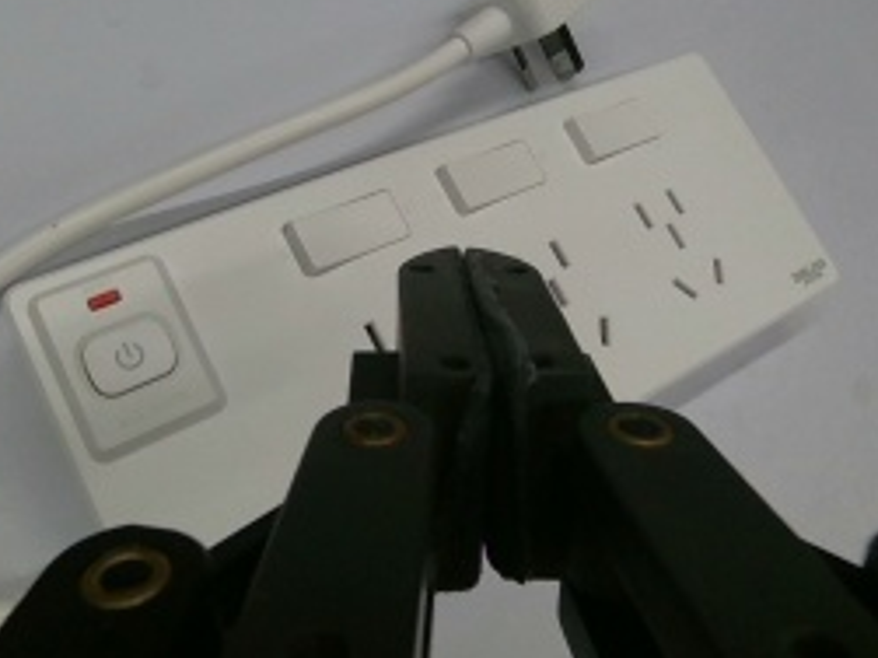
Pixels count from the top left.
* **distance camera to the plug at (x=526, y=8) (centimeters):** 21.7
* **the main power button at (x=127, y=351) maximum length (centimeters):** 1.8
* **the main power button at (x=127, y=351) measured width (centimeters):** 1.3
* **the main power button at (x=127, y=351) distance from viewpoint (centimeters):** 16.0
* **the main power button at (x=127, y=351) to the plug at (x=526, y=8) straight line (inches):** 5.7
